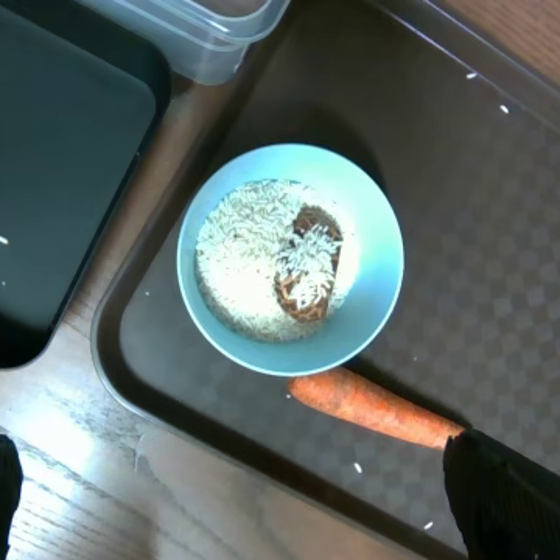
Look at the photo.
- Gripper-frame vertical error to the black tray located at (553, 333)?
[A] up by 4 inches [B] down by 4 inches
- B
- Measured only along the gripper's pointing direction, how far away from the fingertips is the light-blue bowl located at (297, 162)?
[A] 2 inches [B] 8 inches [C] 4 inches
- B
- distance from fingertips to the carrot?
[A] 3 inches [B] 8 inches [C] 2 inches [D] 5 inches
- B
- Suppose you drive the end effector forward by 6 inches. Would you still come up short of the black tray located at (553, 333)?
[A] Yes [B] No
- A
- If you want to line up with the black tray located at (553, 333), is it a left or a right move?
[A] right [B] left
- A
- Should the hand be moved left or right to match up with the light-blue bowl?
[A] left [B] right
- B
